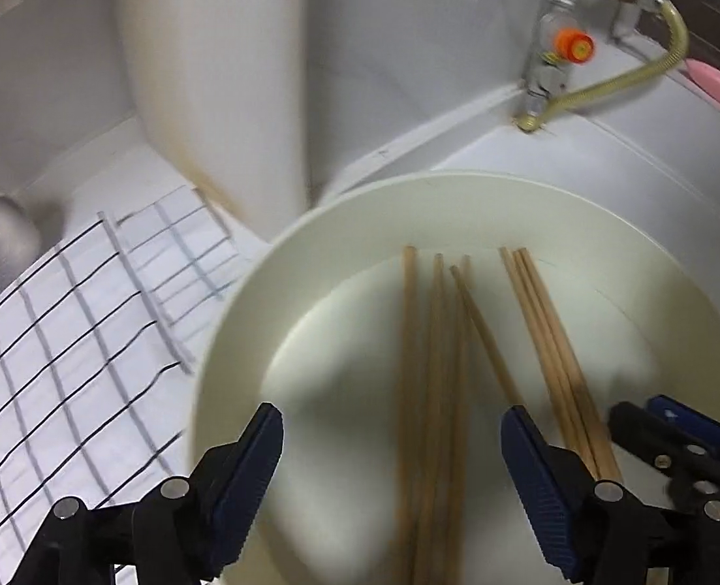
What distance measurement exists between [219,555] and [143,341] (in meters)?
0.213

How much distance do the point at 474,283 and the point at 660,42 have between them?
43.4 cm

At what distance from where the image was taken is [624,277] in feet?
0.736

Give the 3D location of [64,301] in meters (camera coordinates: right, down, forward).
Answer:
(-0.232, 0.004, 0.251)

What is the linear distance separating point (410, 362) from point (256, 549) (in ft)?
0.414

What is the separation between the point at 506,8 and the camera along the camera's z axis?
282mm

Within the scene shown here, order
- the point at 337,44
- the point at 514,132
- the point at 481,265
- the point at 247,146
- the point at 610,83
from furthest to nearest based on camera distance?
the point at 514,132
the point at 610,83
the point at 481,265
the point at 247,146
the point at 337,44

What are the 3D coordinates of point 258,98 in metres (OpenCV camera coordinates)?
(-0.056, -0.104, 0.193)

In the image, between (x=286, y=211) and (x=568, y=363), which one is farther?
(x=286, y=211)

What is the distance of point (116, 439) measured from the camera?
20.4 cm

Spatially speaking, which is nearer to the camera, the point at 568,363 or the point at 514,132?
the point at 568,363

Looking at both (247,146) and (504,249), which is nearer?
(247,146)

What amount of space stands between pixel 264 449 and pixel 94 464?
0.605 feet

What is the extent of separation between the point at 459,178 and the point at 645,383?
177 millimetres

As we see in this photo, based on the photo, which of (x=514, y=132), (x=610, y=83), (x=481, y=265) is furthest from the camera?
(x=514, y=132)

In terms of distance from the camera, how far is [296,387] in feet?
0.674

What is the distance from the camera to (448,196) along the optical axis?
23.0 cm

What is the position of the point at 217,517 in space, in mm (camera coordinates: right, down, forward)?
(-30, 44, 67)

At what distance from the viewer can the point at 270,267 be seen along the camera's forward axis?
18.8 cm

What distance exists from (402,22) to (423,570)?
0.314m

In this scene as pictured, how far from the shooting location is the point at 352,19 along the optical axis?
0.191 m

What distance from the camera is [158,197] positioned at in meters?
0.332

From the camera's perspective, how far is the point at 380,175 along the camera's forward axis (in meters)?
0.297
